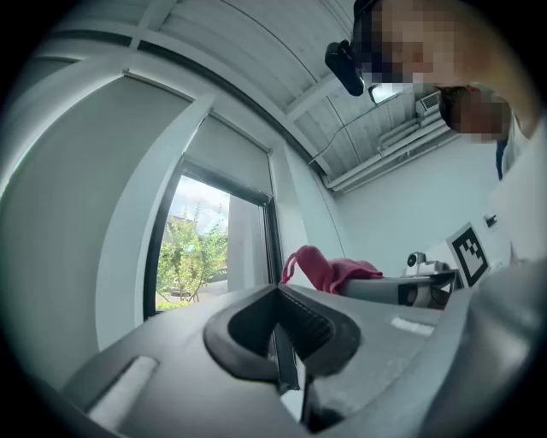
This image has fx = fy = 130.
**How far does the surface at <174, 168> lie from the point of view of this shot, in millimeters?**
Approx. 578 mm

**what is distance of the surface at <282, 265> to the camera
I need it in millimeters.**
Approx. 864 mm

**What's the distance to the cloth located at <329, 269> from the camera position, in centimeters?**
Approx. 13 cm

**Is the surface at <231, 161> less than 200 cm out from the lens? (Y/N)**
Y

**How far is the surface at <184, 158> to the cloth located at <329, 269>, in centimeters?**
Approx. 87 cm

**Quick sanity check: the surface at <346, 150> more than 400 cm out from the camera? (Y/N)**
N

